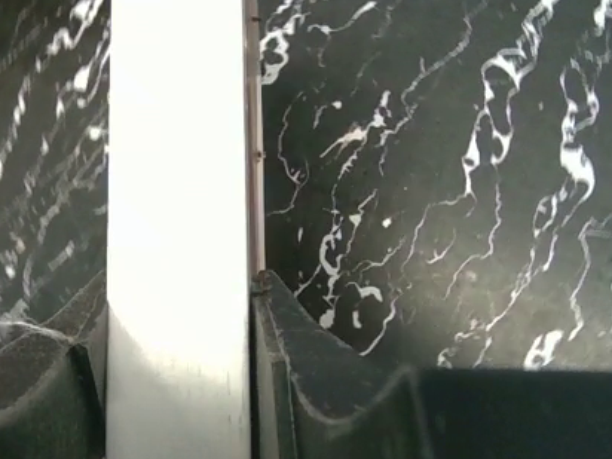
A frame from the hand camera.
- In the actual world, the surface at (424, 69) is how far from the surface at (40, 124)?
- roughly 305 mm
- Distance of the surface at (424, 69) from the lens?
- roughly 452 mm
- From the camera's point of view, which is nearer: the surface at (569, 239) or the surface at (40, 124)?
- the surface at (569, 239)
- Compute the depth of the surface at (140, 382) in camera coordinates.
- roughly 112 mm
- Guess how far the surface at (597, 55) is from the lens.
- roughly 432 mm
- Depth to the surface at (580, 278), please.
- roughly 418 mm
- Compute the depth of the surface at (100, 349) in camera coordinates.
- roughly 111 mm
